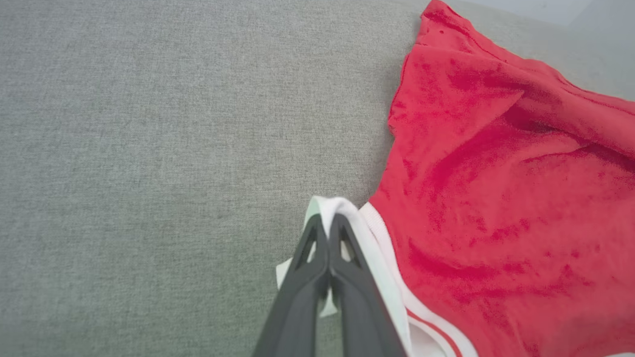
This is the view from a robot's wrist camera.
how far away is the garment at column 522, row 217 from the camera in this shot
211 millimeters

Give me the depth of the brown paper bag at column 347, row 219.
not in view

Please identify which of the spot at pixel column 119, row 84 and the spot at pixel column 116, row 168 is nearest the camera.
the spot at pixel column 116, row 168

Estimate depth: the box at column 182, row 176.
not in view

